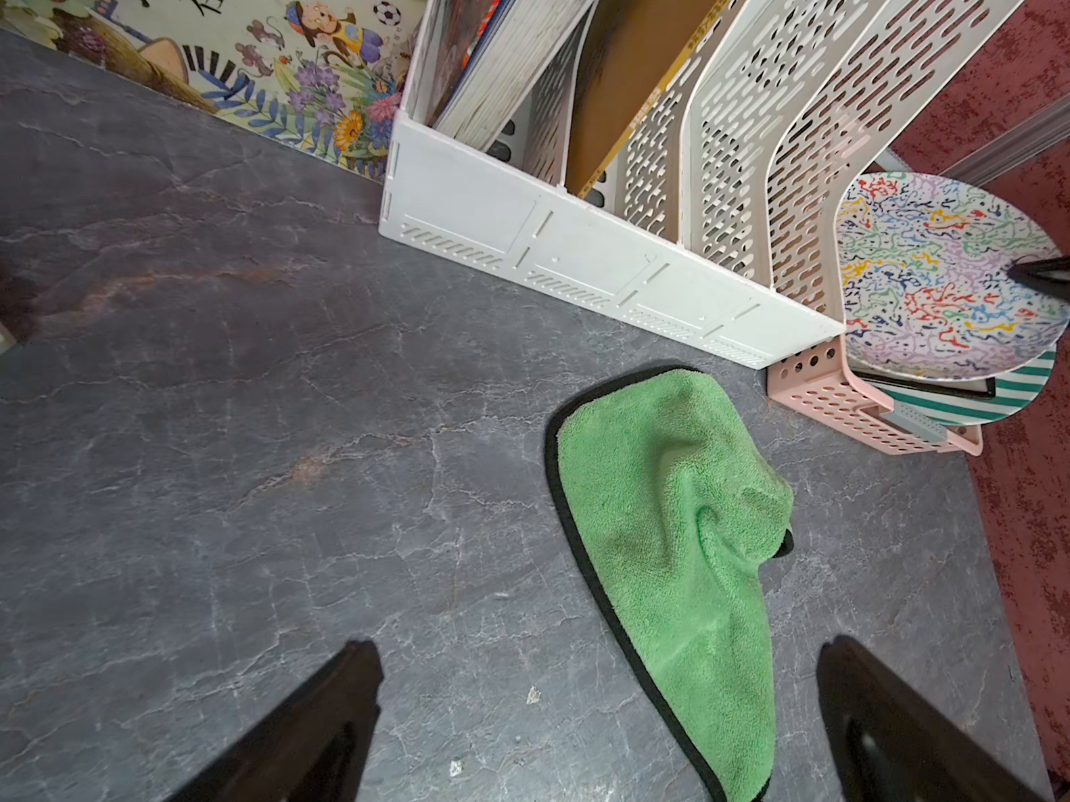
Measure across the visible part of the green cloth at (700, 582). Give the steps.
Real span ≈ 12.2 cm
Edges: (612, 628), (781, 542)
Apparent span = √((781 − 612)² + (628 − 542)²) = 190 px
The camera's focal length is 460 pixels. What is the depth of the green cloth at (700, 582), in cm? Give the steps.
Distance = focal length × real span / apparent span = 460 × 12.2 / 190 = 29.5 cm
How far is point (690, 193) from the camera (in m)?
0.414
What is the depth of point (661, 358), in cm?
37.0
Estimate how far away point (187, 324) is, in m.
0.223
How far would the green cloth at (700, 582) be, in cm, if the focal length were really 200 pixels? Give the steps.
Distance = focal length × real span / apparent span = 200 × 12.2 / 190 = 12.8 cm
